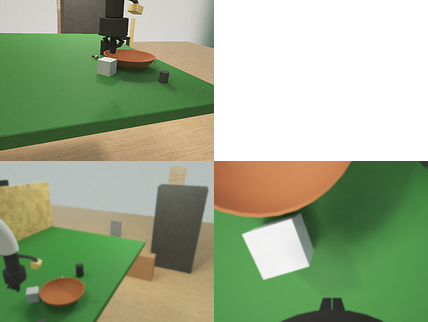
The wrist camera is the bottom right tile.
the block forward separation from fingertips along the gripper's pointing direction - 3.5 centimeters.
left or right from the jaws to the block - Left.
Up/down to aim the jaws at the block (camera frame) - Up.
